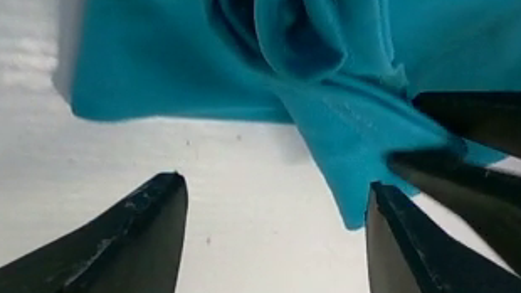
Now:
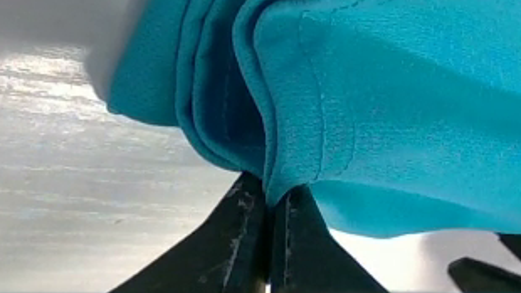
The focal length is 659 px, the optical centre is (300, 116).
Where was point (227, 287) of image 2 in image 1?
on the gripper
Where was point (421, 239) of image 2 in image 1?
hidden
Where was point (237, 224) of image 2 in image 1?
on the gripper
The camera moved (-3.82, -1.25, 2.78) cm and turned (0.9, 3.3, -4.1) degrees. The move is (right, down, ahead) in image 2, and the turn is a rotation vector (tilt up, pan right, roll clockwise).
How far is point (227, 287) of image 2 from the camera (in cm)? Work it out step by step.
In image 1: it moves with the camera, so can't triangulate
Estimated depth ≈ 8.4 cm
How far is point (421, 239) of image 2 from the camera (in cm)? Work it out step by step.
In image 1: hidden, so can't triangulate
Estimated depth ≈ 30.4 cm
